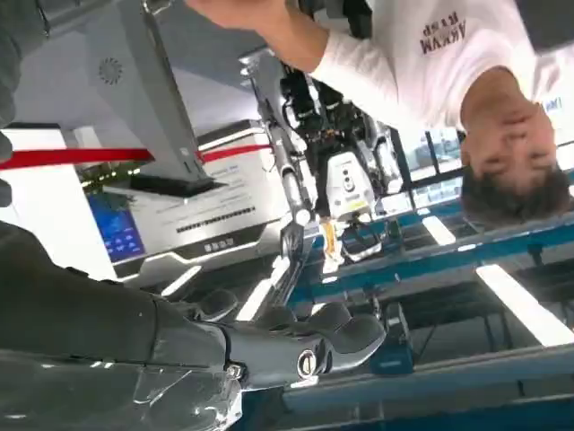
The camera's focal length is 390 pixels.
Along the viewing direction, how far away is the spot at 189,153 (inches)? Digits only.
61.3
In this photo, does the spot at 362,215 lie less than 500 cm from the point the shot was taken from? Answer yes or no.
Yes.
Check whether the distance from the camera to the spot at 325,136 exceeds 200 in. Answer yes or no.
No.
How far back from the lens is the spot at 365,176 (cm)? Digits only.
224.5
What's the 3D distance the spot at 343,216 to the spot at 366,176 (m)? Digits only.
0.265
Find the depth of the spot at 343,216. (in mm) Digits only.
2273
